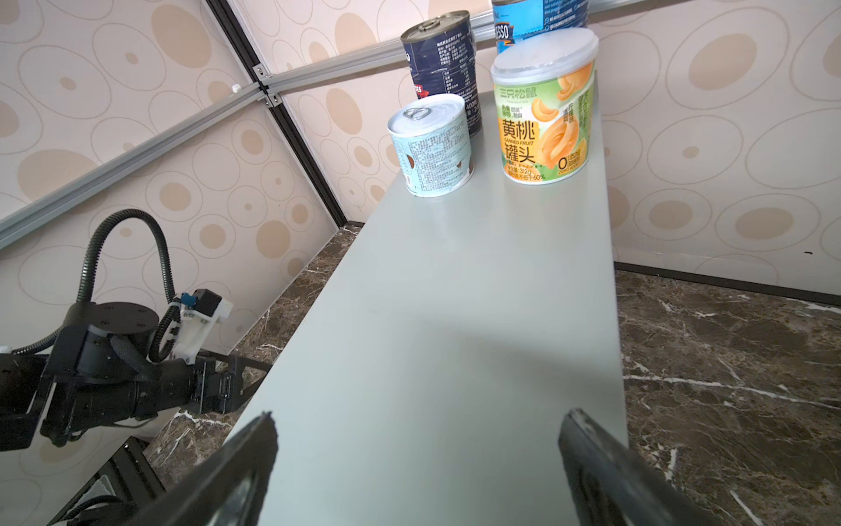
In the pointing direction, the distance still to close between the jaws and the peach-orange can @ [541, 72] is 170 mm.
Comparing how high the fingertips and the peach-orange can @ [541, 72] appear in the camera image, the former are lower.
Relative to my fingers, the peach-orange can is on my right.
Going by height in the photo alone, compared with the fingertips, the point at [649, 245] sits higher.
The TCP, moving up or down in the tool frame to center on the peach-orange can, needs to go 105 mm up.
